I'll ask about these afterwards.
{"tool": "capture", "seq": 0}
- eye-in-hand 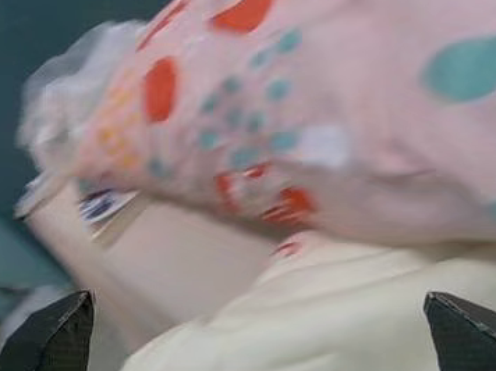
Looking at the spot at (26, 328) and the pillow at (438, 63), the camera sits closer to the spot at (26, 328).
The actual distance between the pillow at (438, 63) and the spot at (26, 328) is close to 7.7 in.
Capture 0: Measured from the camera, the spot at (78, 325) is 3.9 in away.
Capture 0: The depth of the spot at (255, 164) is 13.7 in.
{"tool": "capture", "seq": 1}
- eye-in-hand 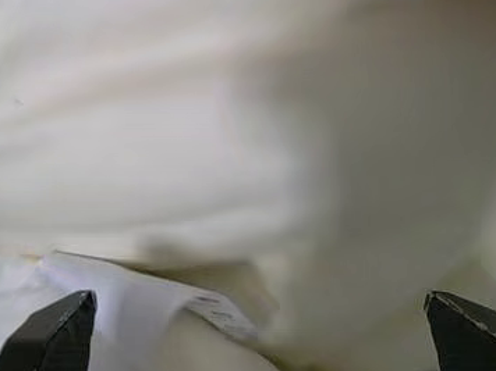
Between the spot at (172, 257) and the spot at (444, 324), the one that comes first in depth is the spot at (444, 324).
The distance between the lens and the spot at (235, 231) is 5.8 in.
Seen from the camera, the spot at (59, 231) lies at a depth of 6.2 in.
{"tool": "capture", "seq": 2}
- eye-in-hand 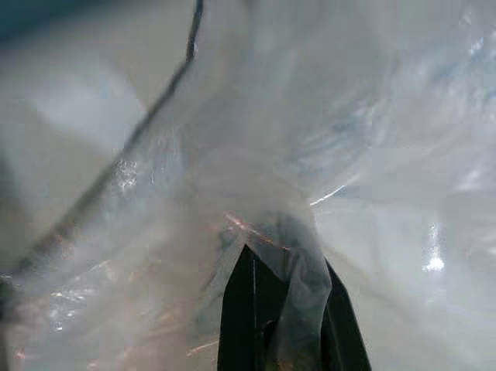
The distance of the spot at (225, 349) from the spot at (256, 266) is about 0.8 in.
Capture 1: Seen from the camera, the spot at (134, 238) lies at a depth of 5.9 in.
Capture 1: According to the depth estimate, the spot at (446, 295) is 4.4 in from the camera.
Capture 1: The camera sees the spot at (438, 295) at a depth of 4.5 in.
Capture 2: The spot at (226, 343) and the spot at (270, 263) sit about 0.9 in from each other.
